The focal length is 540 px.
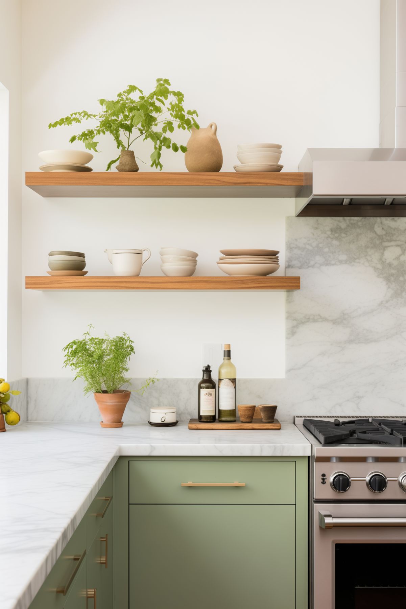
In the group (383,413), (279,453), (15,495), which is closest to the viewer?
(15,495)

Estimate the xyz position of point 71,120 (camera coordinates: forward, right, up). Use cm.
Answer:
(230, -56, 78)

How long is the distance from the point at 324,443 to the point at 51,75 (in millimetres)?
2025

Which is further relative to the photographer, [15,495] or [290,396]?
[290,396]

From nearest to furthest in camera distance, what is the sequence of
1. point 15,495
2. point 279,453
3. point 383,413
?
point 15,495
point 279,453
point 383,413

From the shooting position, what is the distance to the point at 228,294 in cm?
253

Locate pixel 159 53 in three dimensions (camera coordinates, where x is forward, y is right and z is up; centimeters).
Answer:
(255, -20, 118)

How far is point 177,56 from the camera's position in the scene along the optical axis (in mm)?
2549

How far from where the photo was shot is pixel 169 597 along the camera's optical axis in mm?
1948

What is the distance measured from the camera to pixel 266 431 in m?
2.22

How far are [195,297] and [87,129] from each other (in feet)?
3.05

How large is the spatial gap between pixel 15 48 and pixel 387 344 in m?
2.16

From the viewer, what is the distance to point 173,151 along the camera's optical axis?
240 cm

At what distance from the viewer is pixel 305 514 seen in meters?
1.95

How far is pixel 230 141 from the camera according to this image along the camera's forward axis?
2541 mm

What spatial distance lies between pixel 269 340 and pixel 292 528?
85 centimetres

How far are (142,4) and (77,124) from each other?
64 cm

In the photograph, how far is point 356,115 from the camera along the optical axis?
2545 millimetres

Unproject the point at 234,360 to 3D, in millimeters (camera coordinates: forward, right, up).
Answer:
(2512, 144, -259)

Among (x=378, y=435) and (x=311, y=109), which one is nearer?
(x=378, y=435)

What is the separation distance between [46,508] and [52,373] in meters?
1.34

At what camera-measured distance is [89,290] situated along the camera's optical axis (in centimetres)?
244
